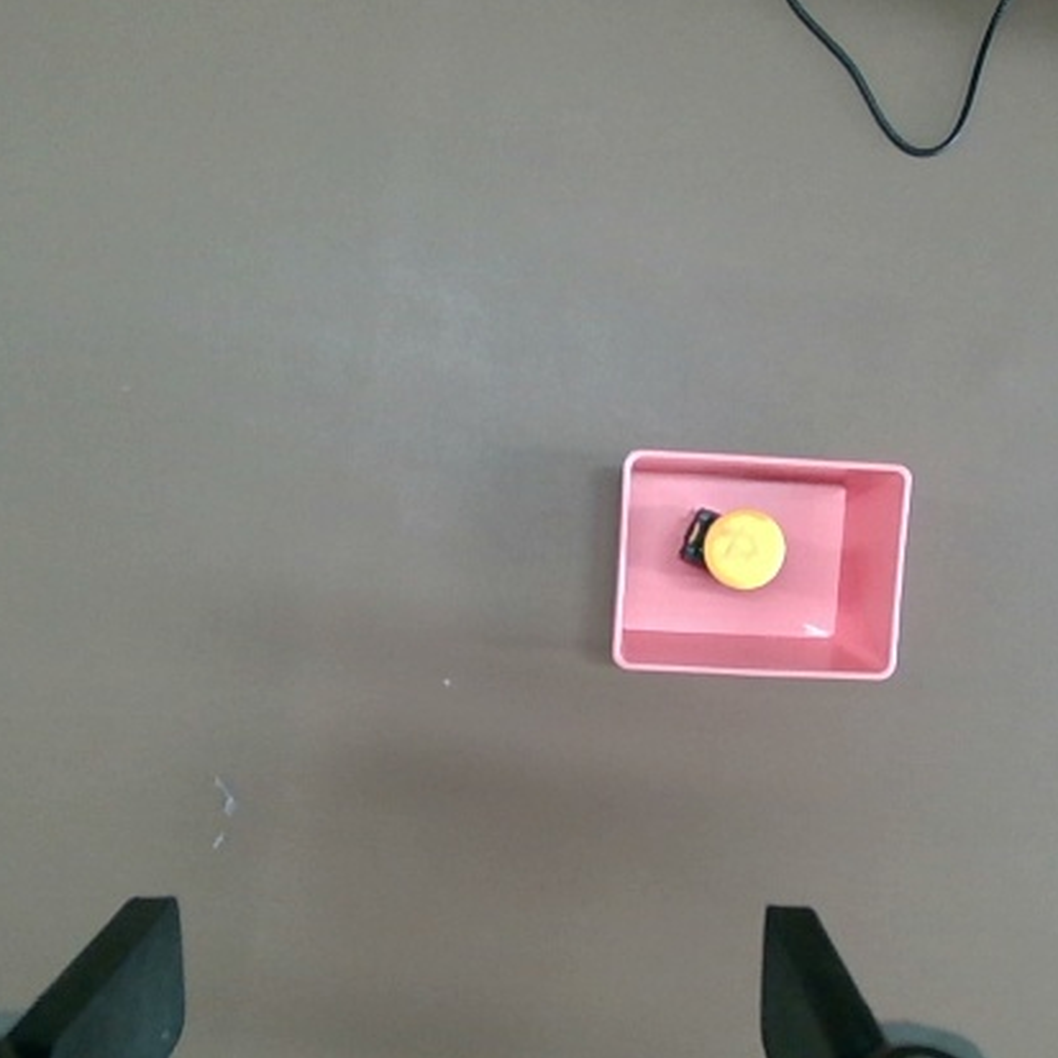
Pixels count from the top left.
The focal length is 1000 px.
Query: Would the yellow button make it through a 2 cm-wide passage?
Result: No
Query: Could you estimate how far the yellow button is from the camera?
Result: 48.1 cm
